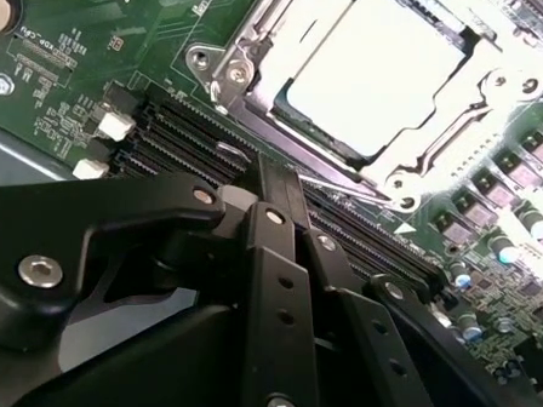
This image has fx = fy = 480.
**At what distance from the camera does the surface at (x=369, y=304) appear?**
about 4.1in

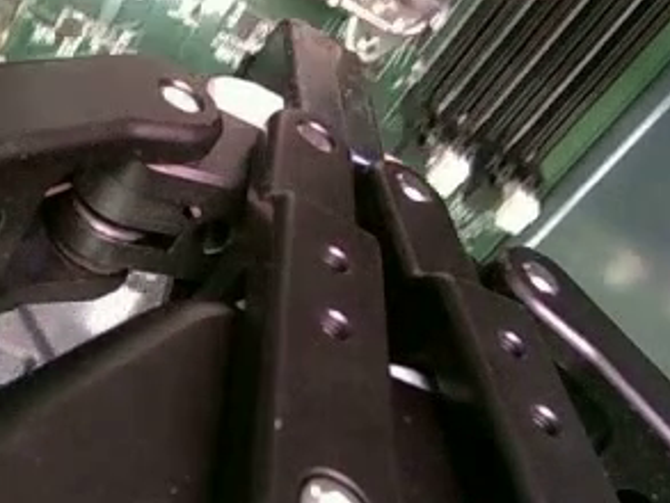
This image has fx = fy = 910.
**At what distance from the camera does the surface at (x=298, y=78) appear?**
about 5.7in

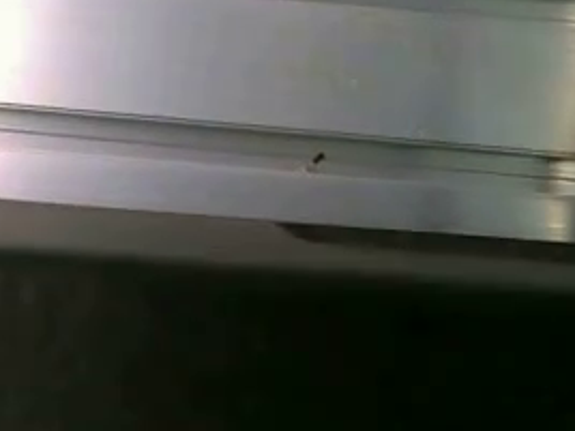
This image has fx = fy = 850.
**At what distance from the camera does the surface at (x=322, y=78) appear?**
about 8.1in

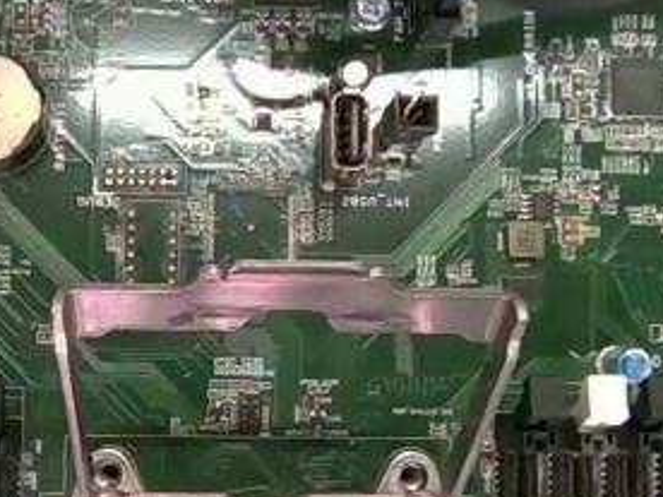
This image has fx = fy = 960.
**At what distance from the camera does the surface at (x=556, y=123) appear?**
about 7.5in

